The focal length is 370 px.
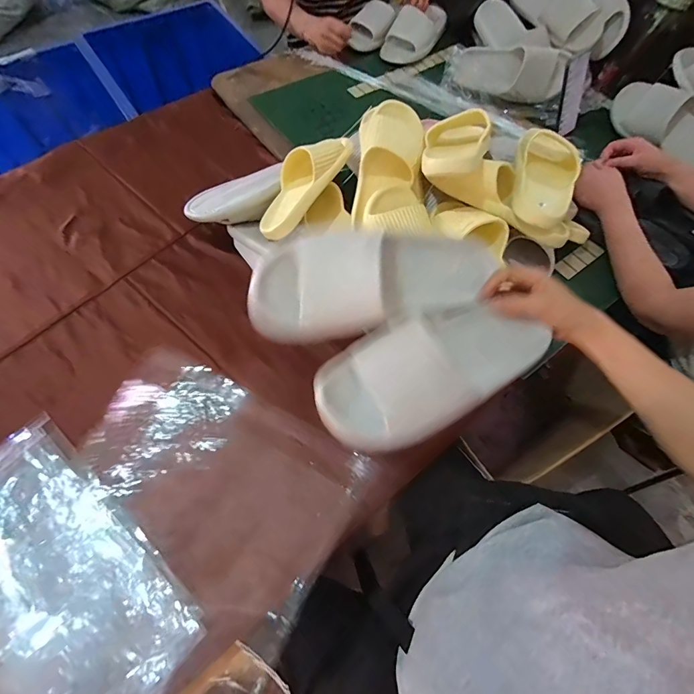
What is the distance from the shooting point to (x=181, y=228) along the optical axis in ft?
2.455

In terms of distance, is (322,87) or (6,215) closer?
(6,215)

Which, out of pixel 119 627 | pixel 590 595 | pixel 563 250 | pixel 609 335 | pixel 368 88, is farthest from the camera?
pixel 368 88

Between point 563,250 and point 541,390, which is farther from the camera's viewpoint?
point 541,390

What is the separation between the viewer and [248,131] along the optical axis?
87.6 cm

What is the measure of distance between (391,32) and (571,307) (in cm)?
100.5

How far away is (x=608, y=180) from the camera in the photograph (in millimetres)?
726

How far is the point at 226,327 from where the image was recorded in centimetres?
66.1

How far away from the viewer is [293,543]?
1.296 feet

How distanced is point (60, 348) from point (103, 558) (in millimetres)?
351

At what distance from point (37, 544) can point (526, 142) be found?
38.03 inches

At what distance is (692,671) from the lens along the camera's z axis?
18.1 centimetres

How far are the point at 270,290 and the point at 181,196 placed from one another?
0.528 metres

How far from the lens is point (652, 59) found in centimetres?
94.3

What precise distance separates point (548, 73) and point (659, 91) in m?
0.242

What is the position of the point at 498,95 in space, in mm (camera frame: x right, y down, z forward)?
(386, -642, 952)

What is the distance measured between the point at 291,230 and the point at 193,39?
1.286 m

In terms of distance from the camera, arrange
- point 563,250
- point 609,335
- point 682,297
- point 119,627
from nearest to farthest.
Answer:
point 609,335, point 119,627, point 682,297, point 563,250

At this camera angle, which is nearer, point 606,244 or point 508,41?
point 606,244

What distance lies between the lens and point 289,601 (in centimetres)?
39.5

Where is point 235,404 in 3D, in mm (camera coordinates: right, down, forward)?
(-121, 62, 406)

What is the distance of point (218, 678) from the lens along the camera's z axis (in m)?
0.769

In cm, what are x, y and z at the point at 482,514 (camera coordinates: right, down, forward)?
(17.4, 21.4, 47.7)
